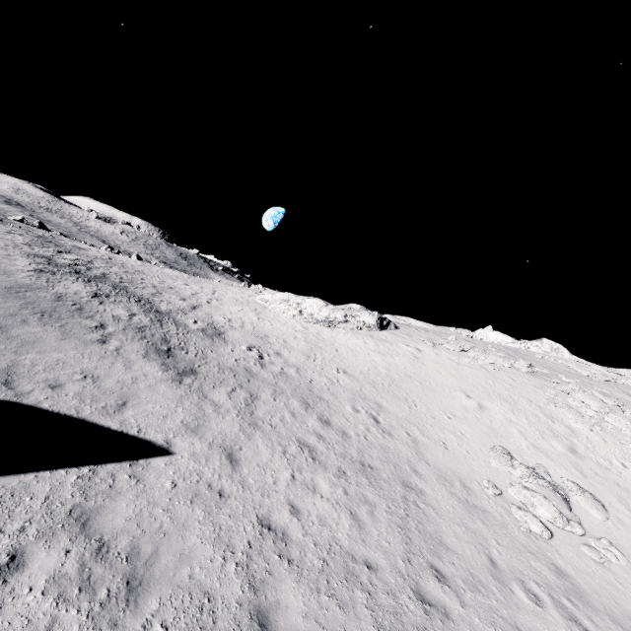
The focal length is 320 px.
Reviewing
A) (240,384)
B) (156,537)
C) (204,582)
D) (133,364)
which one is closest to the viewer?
(204,582)

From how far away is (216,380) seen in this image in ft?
47.1

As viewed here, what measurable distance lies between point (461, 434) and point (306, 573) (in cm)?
1212

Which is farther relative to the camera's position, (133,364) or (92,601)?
(133,364)

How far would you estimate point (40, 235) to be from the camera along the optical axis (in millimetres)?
36375

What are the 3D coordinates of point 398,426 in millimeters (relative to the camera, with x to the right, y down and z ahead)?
(4138, 5510, 15672)

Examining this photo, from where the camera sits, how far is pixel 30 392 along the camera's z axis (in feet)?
29.9

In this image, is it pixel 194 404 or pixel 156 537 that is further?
pixel 194 404

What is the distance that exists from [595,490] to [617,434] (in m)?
7.52

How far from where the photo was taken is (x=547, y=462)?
15.5 meters

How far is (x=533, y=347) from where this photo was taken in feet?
126

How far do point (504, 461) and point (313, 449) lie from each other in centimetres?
933

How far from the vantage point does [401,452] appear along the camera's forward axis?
1358 cm

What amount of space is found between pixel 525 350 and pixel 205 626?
4109 cm

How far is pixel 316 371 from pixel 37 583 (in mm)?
15191

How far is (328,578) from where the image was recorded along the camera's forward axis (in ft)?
23.6

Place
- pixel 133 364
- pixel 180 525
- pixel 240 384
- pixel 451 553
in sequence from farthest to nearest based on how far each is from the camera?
pixel 240 384 > pixel 133 364 > pixel 451 553 > pixel 180 525

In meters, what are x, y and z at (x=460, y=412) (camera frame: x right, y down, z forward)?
(8.58, 5.73, 18.62)

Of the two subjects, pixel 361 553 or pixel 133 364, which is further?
pixel 133 364

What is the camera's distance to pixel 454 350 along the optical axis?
29359 millimetres

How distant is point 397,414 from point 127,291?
1986 cm

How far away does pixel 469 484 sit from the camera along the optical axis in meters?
12.7

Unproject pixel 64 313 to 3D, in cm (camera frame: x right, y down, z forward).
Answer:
(-1164, -11, 1463)
